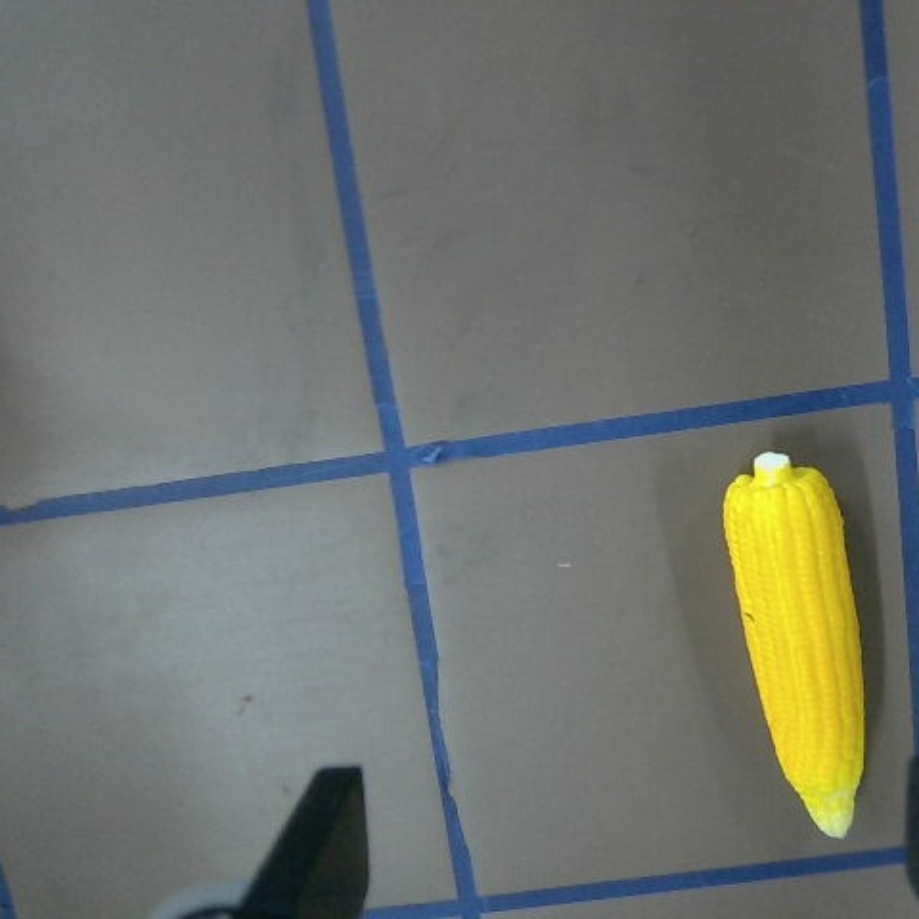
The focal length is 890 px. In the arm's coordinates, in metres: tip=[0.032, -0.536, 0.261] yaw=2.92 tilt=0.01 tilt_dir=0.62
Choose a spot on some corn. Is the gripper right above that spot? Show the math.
Corn: pixel (801, 625)
Where the gripper would land: (600, 521)
Gap right in the picture ≈ 0.084 m
Gap up in the picture ≈ -0.038 m
Picture right, in the arm's axes = (cos(yaw), sin(yaw)) = (cos(2.92), sin(2.92)) = (-0.976, 0.220)
Picture up, in the arm's axes = (-sin(yaw), cos(yaw)) = (-0.220, -0.976)
Move = gap right × picture right + gap up × picture up = 0.084 × (-0.976, 0.220) + (-0.038) × (-0.220, -0.976) = (-0.074, 0.056) m
Target = tip + move = (0.032, -0.536) + (-0.074, 0.056) = (-0.042, -0.480) m
Length of the move = √((-0.074)² + 0.056²) = 0.093 m
Lined up (within 0.02 m)? 0.093 ≥ 0.02, so no
